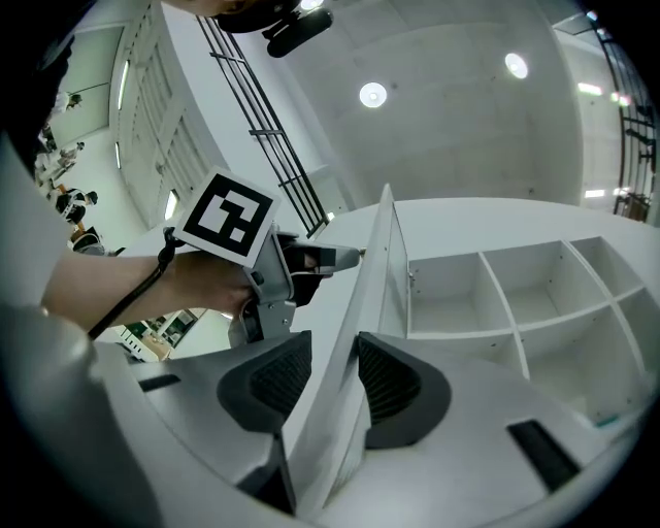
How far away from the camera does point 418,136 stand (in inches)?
126.28

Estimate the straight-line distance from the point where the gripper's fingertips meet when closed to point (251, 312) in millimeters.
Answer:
84

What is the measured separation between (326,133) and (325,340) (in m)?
4.09

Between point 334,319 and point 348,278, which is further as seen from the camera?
point 348,278

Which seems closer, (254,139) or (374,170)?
(254,139)

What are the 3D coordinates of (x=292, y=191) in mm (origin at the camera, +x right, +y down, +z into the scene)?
(-588, -992, 2150)

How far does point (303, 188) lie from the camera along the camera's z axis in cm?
236.3

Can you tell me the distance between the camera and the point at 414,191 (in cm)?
416.1

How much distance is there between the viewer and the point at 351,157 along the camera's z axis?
3.97 metres

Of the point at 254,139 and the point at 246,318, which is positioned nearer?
the point at 246,318

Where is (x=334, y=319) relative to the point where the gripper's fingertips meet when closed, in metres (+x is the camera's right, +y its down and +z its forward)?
(0.019, 0.294, 0.758)

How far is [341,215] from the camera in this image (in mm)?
2627

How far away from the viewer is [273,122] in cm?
192.8

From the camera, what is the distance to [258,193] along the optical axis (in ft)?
0.39

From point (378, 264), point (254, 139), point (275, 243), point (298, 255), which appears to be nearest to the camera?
point (275, 243)

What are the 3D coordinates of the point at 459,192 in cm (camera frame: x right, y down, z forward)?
(367.2, -192.8, 358.8)

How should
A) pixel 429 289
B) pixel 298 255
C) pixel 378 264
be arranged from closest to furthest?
pixel 298 255 → pixel 378 264 → pixel 429 289

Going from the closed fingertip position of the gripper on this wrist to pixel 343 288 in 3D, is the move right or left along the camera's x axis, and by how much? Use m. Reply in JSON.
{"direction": "right", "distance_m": 0.086}

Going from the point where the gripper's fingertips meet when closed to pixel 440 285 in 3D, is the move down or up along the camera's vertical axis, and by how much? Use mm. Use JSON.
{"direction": "down", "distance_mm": 61}

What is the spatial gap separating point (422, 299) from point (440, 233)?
2.256ft

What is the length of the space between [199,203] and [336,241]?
166.4 centimetres

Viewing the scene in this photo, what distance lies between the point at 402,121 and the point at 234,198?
501.3 centimetres

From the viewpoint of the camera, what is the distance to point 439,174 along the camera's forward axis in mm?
3588

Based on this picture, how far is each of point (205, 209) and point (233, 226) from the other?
0.087 feet

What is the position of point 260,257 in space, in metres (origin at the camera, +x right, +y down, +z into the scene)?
(-0.062, -0.001, 0.127)

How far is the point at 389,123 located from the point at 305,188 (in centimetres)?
319.0

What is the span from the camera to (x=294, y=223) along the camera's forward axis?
5.802 ft
